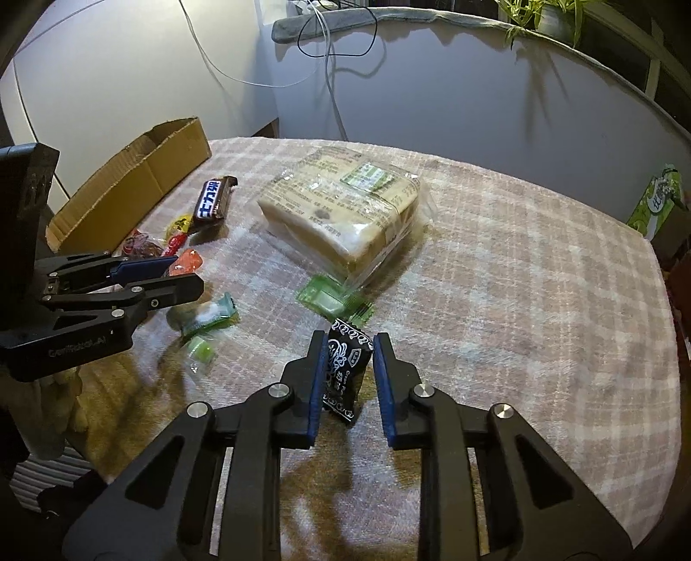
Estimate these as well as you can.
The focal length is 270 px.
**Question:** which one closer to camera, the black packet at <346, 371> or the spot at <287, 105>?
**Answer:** The black packet at <346, 371>.

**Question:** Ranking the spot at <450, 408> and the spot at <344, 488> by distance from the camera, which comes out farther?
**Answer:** The spot at <344, 488>.

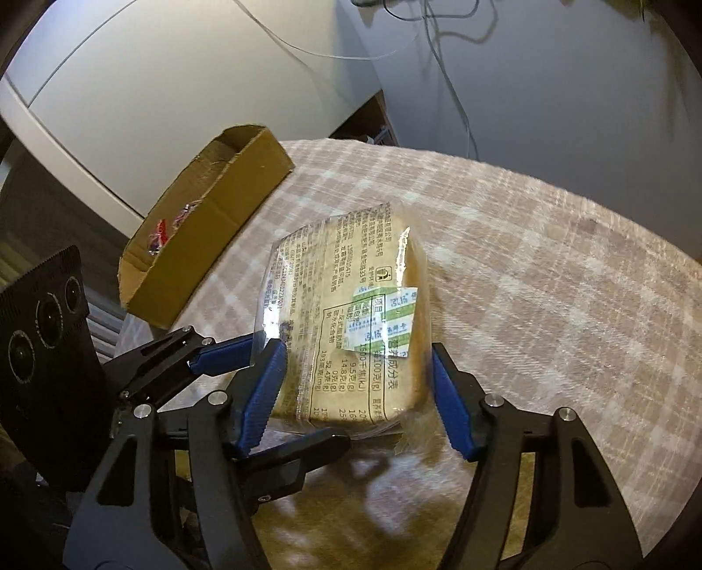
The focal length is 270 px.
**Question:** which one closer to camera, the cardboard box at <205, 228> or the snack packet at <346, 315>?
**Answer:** The snack packet.

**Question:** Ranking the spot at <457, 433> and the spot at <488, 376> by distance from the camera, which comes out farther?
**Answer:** The spot at <488, 376>.

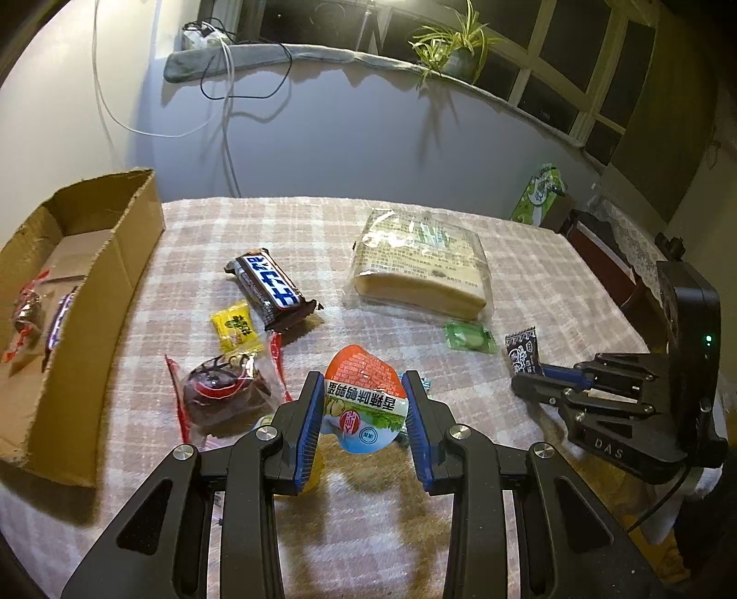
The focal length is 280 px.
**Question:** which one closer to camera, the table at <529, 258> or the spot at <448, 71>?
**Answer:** The table at <529, 258>.

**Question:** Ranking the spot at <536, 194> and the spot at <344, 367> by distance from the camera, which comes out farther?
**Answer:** The spot at <536, 194>.

